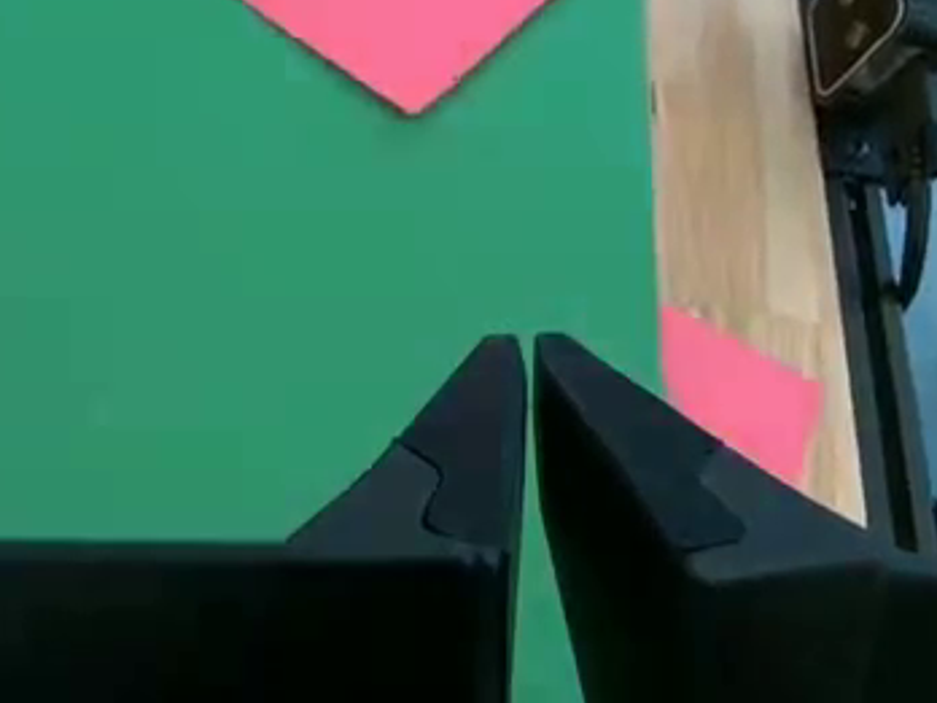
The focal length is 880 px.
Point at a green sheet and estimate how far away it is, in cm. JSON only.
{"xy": [57, 278], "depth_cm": 23.7}
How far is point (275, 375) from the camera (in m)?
0.231
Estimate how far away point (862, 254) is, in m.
0.281
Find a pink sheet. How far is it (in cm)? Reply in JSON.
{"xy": [733, 391], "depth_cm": 24.7}
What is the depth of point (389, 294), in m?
0.247
